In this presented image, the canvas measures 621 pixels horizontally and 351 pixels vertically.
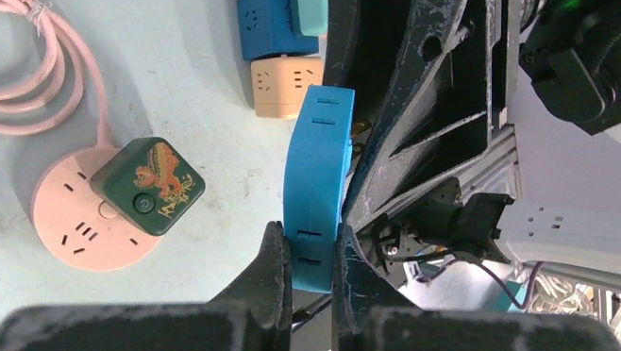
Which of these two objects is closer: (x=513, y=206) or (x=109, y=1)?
(x=109, y=1)

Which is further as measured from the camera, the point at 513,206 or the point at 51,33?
the point at 513,206

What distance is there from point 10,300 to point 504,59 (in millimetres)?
378

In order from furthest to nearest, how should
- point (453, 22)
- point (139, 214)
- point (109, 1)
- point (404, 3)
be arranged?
1. point (109, 1)
2. point (139, 214)
3. point (404, 3)
4. point (453, 22)

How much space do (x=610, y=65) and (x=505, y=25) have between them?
0.312 feet

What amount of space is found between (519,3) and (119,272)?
0.362 m

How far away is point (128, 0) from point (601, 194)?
2.559 ft

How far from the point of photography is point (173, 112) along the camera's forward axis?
1.263 feet

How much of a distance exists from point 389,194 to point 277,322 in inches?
4.78

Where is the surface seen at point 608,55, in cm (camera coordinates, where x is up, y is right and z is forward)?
(6.3, 15.5, 20.6)

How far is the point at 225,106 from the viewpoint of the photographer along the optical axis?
1.366 feet

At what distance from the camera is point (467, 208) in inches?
20.56

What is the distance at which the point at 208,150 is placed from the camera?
408mm

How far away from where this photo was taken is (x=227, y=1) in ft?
1.342

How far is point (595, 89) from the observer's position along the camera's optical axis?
209 mm

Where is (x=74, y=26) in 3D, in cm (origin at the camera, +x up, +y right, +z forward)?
(12.0, -19.0, 33.2)

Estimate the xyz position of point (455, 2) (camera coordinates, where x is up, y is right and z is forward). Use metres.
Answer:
(0.060, 0.050, 0.139)

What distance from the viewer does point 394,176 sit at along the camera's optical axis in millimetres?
175

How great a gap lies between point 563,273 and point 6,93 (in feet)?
1.888

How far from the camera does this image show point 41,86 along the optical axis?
1.059ft

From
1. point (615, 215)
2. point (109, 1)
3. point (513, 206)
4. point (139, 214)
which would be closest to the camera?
point (139, 214)

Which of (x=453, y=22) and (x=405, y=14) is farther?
(x=405, y=14)

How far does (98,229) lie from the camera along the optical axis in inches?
12.82
